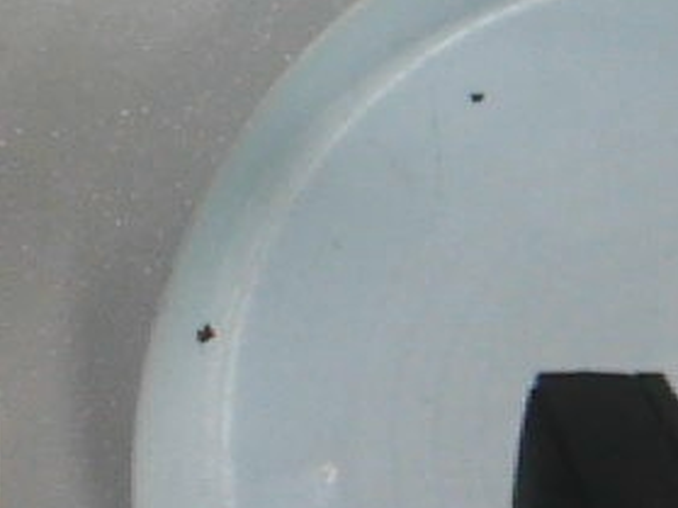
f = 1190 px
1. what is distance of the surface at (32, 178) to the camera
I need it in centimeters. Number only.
20.1
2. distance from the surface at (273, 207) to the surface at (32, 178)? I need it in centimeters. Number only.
4.2
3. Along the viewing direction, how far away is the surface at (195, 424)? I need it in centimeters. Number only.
20.5
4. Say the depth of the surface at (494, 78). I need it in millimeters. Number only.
208
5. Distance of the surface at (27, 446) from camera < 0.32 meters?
Yes.
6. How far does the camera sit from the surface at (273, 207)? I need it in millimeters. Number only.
205
